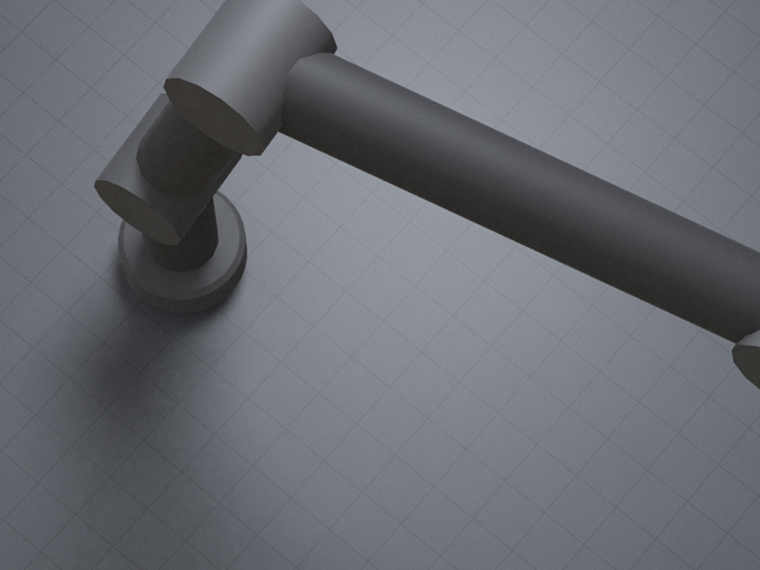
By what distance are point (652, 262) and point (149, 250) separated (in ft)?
1.53

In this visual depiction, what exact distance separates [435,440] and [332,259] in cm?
15.1

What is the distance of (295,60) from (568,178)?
6.44 inches

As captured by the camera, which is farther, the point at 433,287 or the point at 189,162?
the point at 433,287

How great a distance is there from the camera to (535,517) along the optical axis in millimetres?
1763

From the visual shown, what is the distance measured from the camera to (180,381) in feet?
5.89

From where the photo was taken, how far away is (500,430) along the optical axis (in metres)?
1.78

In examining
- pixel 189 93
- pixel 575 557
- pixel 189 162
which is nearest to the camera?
pixel 189 93

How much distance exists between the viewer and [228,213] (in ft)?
5.92

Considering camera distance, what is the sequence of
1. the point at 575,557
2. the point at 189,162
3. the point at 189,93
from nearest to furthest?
the point at 189,93 → the point at 189,162 → the point at 575,557

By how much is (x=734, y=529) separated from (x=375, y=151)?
0.48m

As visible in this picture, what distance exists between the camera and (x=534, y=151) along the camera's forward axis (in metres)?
1.44

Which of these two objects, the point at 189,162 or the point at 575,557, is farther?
the point at 575,557

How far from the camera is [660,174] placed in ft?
6.08

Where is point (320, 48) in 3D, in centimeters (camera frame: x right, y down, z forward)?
(-3.3, -13.0, 143.2)

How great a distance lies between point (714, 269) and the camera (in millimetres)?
1429

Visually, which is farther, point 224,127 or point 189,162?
point 189,162

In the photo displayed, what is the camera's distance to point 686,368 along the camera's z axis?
1802 mm

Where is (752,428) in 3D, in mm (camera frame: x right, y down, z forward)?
(256, 99, 1786)

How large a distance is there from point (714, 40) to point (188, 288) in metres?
0.43

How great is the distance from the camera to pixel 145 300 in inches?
71.32

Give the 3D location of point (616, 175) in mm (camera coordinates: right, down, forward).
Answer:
(169, -78, 1853)
